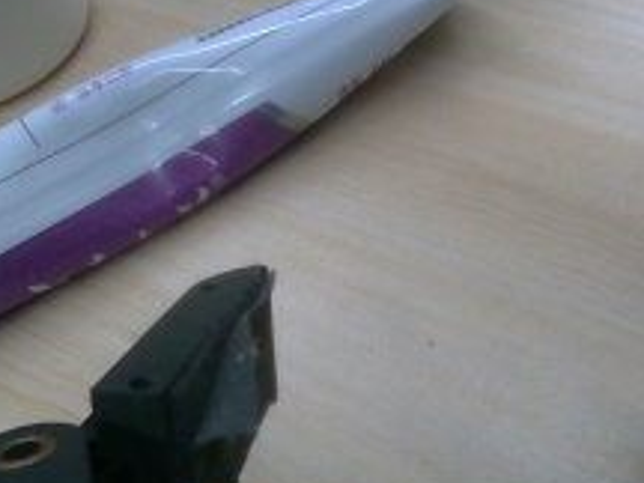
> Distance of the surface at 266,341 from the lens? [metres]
0.095 m
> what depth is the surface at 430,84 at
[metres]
0.177 m
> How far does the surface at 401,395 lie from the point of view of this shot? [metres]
0.130 m
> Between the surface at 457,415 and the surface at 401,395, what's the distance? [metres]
0.012 m
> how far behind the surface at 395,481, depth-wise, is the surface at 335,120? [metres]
0.057 m
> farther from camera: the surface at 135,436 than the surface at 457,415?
No
